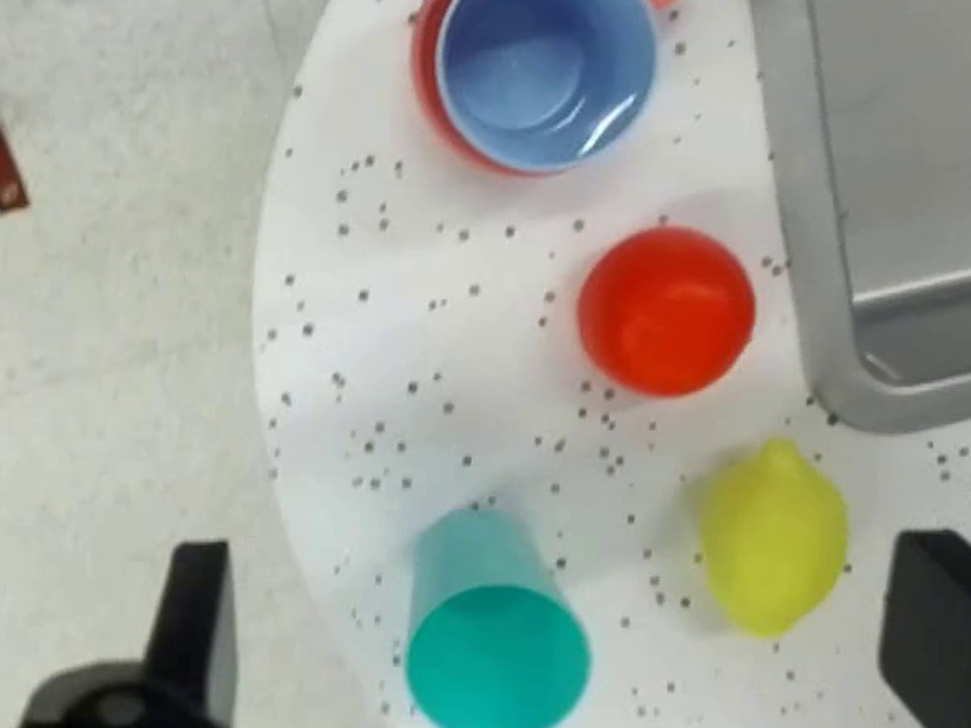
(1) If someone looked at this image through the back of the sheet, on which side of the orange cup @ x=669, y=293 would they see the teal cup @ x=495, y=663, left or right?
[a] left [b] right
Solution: [b] right
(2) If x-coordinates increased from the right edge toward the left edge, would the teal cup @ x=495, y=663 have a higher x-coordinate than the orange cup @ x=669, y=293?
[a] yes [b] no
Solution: [a] yes
